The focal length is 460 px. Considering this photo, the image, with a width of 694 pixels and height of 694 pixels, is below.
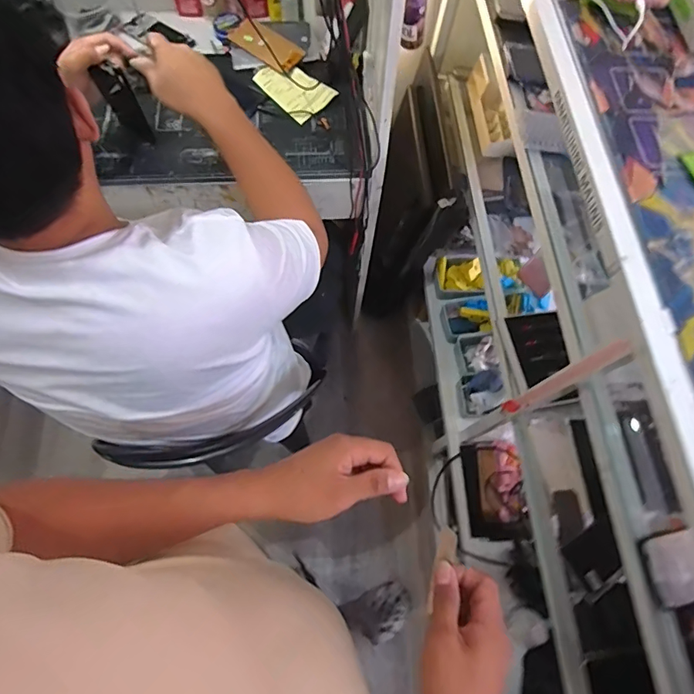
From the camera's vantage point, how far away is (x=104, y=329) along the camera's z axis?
0.514 meters

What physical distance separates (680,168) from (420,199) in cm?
55.9

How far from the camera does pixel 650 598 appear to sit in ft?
1.789

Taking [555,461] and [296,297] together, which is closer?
[296,297]

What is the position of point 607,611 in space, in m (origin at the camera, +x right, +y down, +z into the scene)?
(0.462, 0.464, 0.846)

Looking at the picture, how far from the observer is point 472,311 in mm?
1200

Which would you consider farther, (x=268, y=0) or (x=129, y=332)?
(x=268, y=0)

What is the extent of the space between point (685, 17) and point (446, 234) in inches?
22.44

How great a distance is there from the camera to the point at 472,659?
1.263ft

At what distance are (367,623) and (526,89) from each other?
1.267 metres

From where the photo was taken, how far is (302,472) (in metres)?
0.425

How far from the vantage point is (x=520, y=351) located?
901mm

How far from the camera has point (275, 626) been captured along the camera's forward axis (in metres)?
0.310

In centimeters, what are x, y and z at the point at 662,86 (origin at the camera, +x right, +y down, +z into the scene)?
(39.8, -32.9, 54.8)

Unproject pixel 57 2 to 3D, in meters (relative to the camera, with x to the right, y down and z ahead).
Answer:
(-0.558, -0.666, 0.855)

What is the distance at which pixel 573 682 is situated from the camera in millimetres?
744

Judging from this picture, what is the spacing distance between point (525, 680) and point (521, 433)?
492mm

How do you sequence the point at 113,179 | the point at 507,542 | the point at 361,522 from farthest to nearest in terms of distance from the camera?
1. the point at 361,522
2. the point at 507,542
3. the point at 113,179

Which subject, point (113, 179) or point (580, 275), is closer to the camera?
point (113, 179)

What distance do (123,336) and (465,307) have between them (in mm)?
890

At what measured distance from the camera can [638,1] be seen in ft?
1.777

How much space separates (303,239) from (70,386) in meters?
0.361

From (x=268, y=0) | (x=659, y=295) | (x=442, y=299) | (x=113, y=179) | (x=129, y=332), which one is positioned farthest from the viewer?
(x=442, y=299)
